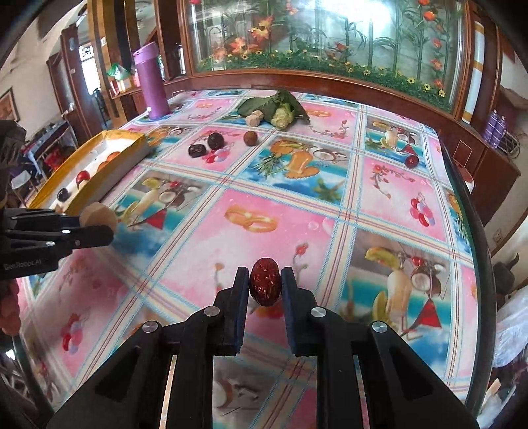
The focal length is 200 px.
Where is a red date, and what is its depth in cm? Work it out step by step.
Location: (264, 279)
Edge pixels: (265, 257), (265, 306)
Apparent span = 306 − 257 = 49 px
Physical span ≈ 3.0 cm
Depth = focal length × physical span ÷ apparent span = 200 × 3.0 ÷ 49 = 12.2 cm
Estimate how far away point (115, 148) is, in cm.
33.2
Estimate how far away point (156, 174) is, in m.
0.26
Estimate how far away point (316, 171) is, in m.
0.24
